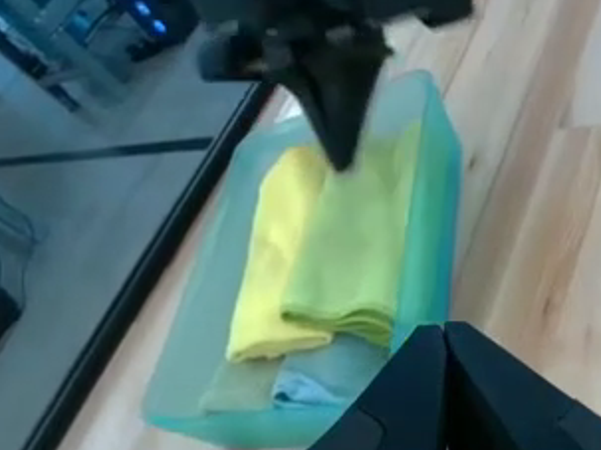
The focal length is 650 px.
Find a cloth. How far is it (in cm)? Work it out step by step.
Position in the image: (326, 375)
Edges: (327, 348), (329, 405)
Span in the image = √((329 - 327)² + (405 - 348)²) = 57 px
Physical span ≈ 3.5 cm
Depth = focal length · physical span / span in the image = 650 · 3.5 / 57 = 39.9 cm
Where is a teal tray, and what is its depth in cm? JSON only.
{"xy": [405, 104], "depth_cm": 44.8}
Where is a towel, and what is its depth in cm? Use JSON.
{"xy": [264, 336], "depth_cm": 39.3}
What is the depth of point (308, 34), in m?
0.373
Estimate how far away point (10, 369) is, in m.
2.523
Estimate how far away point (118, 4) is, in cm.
339.8
